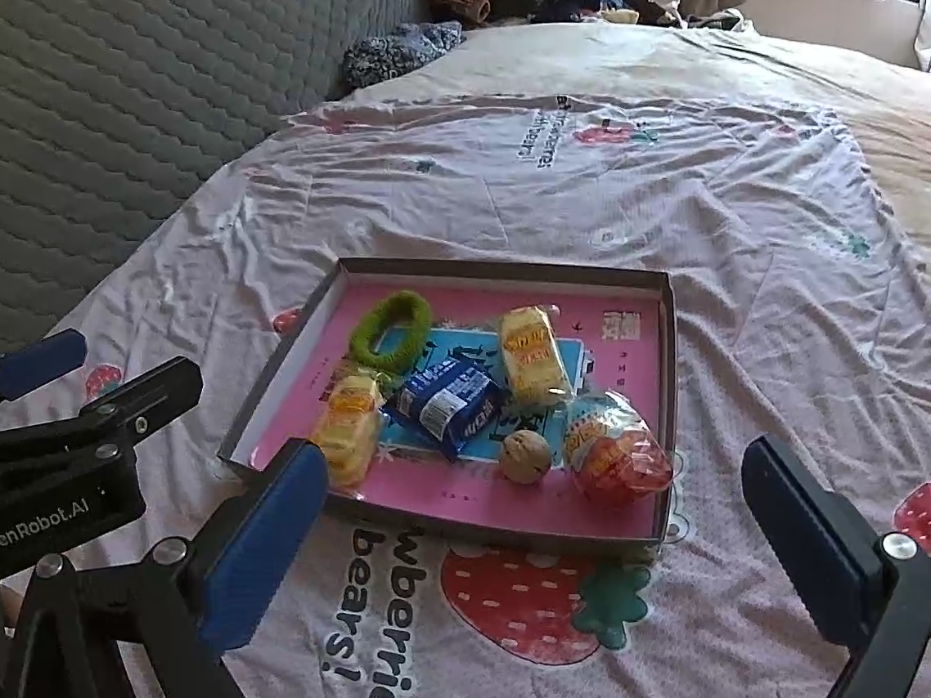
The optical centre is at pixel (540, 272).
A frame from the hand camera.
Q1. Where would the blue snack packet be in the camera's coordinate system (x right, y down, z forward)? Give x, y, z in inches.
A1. [-2.3, 2.7, 12.7]

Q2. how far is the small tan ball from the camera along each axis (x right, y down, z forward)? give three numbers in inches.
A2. [-0.3, 3.8, 11.4]

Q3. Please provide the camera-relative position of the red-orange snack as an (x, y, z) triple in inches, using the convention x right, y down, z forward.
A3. [1.6, 3.3, 10.3]

